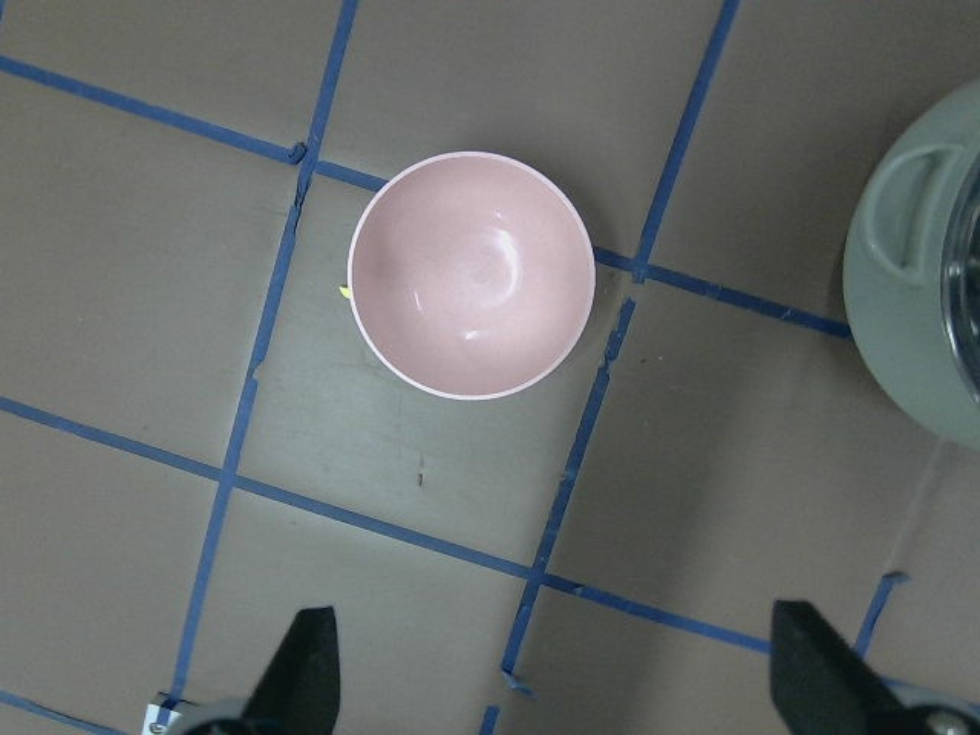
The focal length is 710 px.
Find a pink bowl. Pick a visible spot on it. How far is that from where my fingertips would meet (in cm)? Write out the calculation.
Where the fingertips would meet: pixel (549, 624), depth ≈ 16.0 cm
Pink bowl: pixel (470, 268), depth ≈ 49.9 cm
Ahead = object depth - fingertip depth = 49.9 - 16.0 = 33.9 cm
Right of the fingertips ≈ -3.0 cm
Down from the fingertips ≈ -12.7 cm
Total distance = √(ahead² + right² + down²) = √(33.9² + (-3.0)² + (-12.7)²) = 36.3 cm
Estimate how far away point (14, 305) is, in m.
0.54
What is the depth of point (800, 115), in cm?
47.3
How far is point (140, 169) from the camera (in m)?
0.51
